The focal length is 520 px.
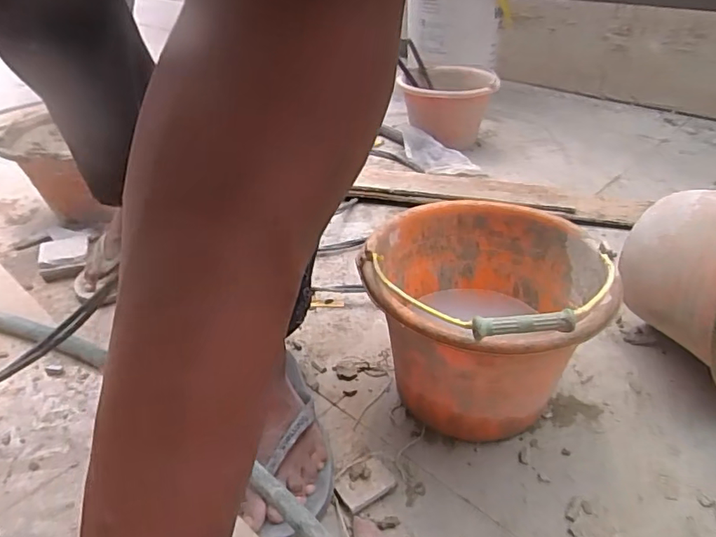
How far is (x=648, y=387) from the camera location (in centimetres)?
66.3

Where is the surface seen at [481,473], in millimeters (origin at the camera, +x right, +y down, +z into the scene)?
(137, 228, 568)

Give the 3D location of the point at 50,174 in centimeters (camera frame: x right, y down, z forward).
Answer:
(-56.8, -17.1, 98.4)

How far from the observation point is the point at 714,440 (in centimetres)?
60.7

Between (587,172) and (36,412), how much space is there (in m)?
1.126

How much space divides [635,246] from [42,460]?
69.3 cm

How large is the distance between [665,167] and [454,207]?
0.803 meters

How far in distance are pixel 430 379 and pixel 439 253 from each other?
0.209 meters

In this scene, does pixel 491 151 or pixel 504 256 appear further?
pixel 491 151

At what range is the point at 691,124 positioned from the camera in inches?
55.18

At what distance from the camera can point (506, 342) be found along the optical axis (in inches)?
18.10

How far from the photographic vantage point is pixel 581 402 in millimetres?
642

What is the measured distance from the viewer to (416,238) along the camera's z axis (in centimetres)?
67.7

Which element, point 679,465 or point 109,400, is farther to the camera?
point 679,465

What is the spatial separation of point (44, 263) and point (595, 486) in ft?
2.824

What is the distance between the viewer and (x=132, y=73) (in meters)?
0.651

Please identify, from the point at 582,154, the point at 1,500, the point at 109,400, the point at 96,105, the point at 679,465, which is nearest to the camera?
the point at 109,400

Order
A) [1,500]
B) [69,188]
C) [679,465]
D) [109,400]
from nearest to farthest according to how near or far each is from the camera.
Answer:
[109,400] < [1,500] < [679,465] < [69,188]

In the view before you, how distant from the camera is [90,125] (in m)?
0.653

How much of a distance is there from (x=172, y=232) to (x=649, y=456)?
0.608 metres

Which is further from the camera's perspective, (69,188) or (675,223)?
(69,188)

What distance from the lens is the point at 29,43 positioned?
0.576 meters

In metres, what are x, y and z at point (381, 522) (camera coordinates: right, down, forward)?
(0.025, 0.259, 0.521)
